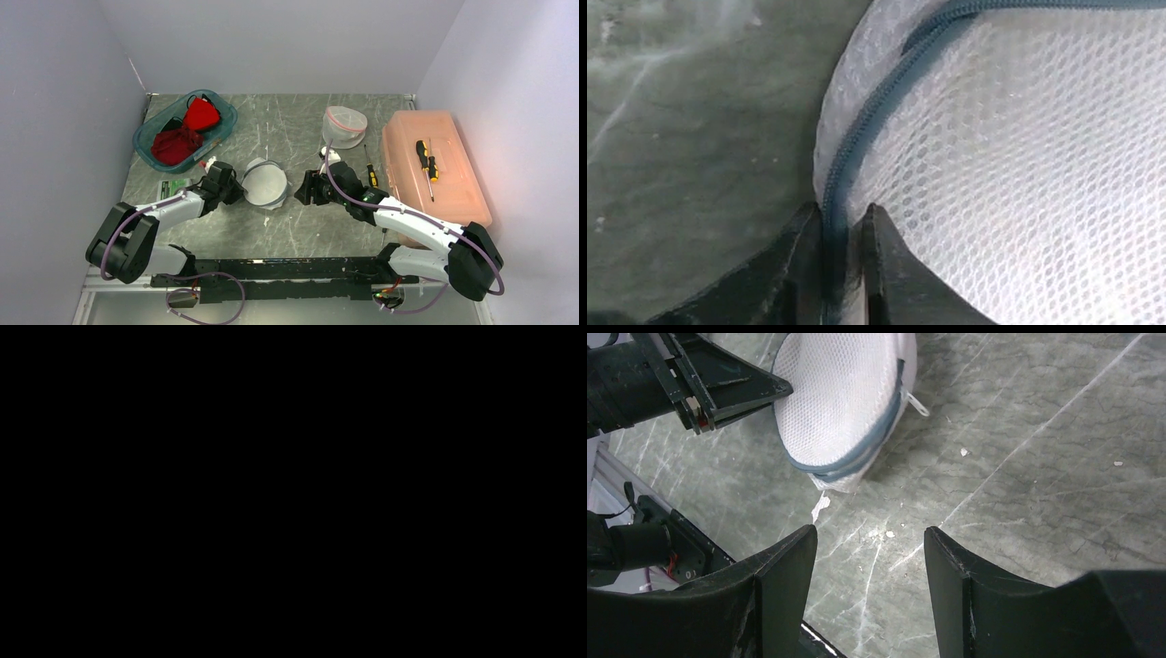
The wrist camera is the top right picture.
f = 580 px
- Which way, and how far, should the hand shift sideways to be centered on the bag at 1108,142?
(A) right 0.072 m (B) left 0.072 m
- A
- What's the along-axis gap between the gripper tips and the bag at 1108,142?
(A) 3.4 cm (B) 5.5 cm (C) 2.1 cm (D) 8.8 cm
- C
